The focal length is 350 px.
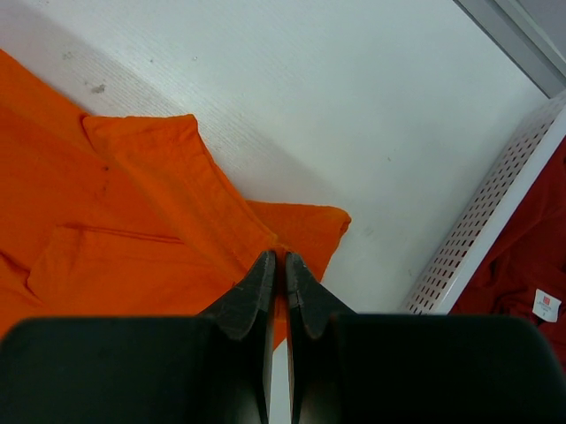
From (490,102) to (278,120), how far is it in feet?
0.749

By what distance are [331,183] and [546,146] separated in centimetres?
17.8

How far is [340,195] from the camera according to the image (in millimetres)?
350

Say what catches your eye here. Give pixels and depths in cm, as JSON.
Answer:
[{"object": "small white tag", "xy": [546, 306], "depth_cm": 33.5}]

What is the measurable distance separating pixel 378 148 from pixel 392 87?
0.063 meters

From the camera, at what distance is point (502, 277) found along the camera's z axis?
0.332m

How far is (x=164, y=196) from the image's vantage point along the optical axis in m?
0.215

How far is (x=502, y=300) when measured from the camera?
33.7cm

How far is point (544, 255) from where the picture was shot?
0.328 metres

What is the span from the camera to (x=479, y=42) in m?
0.359

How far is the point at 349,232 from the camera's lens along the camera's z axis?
0.354m

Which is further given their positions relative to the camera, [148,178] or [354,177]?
[354,177]

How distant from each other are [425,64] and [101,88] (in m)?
0.315

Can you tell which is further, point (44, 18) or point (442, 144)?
point (442, 144)

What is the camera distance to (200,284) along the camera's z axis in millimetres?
327

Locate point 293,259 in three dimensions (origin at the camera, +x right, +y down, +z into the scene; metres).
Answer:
(0.005, 0.018, 0.129)

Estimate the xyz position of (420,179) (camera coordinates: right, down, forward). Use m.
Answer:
(0.146, -0.032, 0.360)
